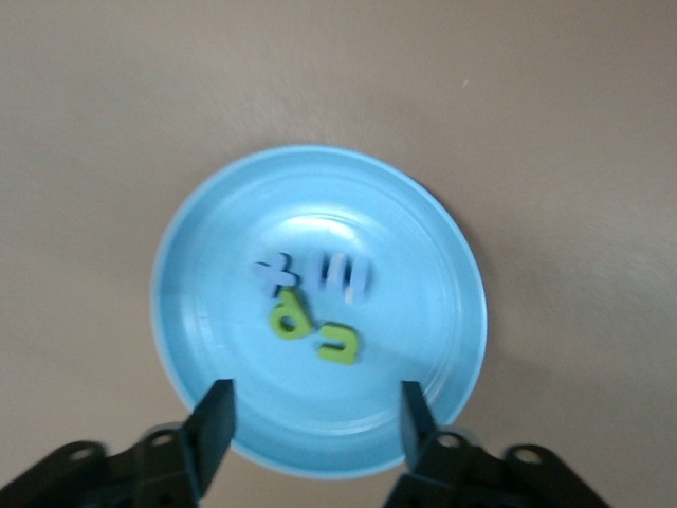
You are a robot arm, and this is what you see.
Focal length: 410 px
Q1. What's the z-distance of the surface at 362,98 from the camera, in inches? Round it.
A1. It's roughly 9 in from the lens.

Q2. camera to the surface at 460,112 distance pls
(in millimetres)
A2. Roughly 230 mm.

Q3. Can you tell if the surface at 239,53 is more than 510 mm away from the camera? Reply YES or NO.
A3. NO.

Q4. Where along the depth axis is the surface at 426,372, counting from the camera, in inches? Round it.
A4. That's 10 in.

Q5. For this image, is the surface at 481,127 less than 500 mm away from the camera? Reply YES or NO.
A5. YES.

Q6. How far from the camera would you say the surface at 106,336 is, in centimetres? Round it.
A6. 29 cm or so.

